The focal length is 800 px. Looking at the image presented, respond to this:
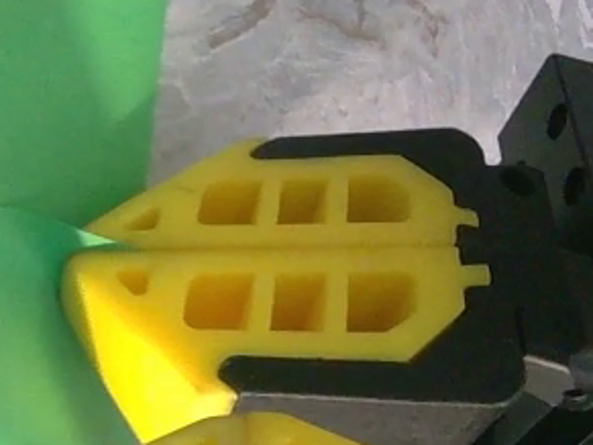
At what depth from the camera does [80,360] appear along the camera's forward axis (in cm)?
13.7

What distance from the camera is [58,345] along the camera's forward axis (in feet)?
0.43

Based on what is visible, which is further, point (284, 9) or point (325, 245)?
point (284, 9)

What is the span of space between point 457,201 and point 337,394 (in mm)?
39

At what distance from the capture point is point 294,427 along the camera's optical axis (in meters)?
0.09

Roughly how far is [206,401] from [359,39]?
0.13 m

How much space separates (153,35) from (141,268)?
0.147 ft

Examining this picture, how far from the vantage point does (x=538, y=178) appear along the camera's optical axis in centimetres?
13.6

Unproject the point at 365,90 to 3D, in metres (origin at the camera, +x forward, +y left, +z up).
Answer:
(0.220, -0.019, 0.036)

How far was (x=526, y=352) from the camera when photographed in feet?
0.36

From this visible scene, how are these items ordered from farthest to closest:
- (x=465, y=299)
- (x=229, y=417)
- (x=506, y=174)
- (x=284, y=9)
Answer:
1. (x=284, y=9)
2. (x=506, y=174)
3. (x=465, y=299)
4. (x=229, y=417)

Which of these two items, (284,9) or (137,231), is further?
(284,9)

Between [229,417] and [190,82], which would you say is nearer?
[229,417]

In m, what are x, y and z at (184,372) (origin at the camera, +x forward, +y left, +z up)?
(0.111, 0.016, -0.020)

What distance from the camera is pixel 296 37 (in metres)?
0.18

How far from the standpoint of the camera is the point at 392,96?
0.774 feet

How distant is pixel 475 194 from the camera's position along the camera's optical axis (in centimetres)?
13.0

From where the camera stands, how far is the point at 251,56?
0.558 ft

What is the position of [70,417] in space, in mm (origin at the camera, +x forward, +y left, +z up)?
(136, 39, -33)

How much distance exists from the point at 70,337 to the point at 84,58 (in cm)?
4.7

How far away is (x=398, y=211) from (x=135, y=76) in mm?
52

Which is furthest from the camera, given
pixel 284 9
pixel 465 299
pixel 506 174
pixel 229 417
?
pixel 284 9

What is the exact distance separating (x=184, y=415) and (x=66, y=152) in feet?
0.16
